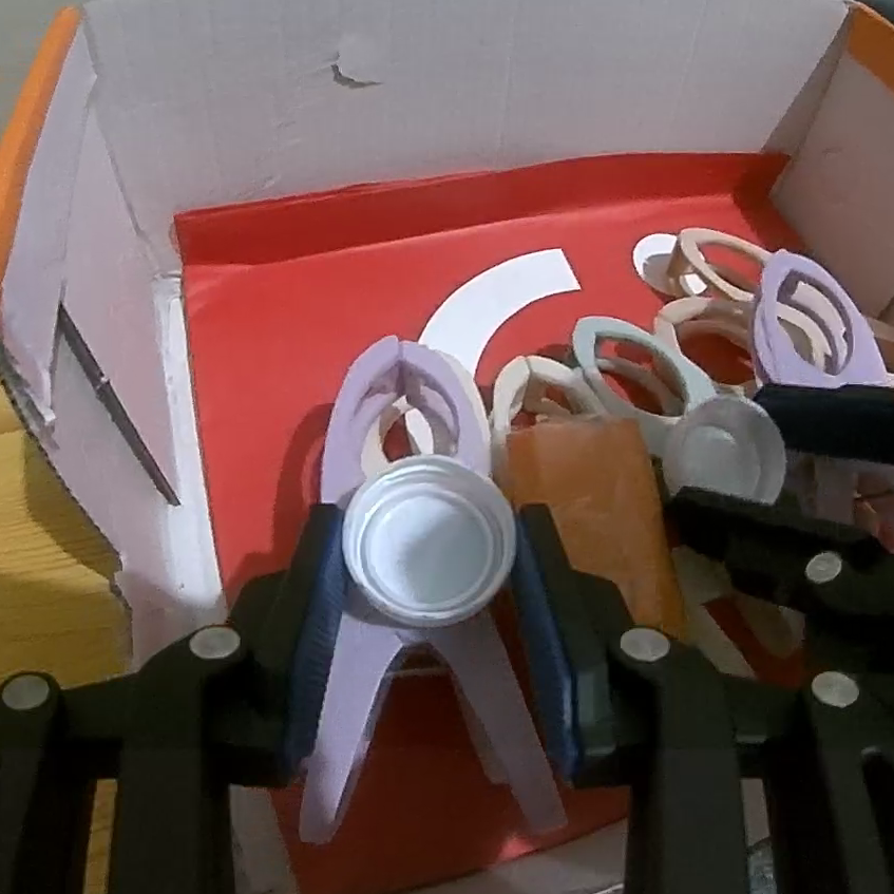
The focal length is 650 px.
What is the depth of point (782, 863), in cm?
5.0
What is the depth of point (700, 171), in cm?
24.6
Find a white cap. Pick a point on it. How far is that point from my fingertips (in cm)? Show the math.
Where the fingertips would meet: pixel (427, 529), depth ≈ 13.1 cm
White cap: pixel (431, 554), depth ≈ 11.8 cm
Forward = object depth - fingertip depth = 11.8 - 13.1 = -1.3 cm
Right of the fingertips ≈ 0.1 cm
Down from the fingertips ≈ 0.2 cm
Total distance = √(forward² + right² + down²) = √((-1.3)² + 0.1² + 0.2²) = 1.3 cm
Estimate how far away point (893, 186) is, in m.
0.199
